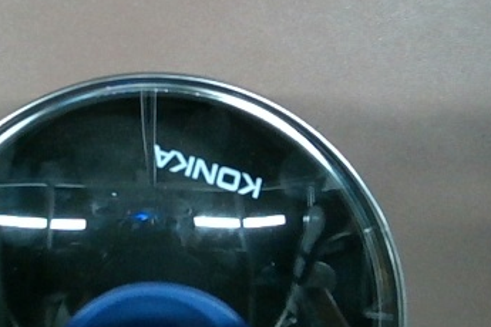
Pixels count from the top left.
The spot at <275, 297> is 9 cm above the table.
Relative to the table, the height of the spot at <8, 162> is 8 cm.
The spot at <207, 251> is 9 cm above the table.
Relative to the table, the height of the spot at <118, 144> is 8 cm.
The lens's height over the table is 27 cm.
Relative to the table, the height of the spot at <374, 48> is 0 cm.
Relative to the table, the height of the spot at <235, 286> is 9 cm.
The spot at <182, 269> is 9 cm above the table.
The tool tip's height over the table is 11 cm.
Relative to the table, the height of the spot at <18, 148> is 8 cm.
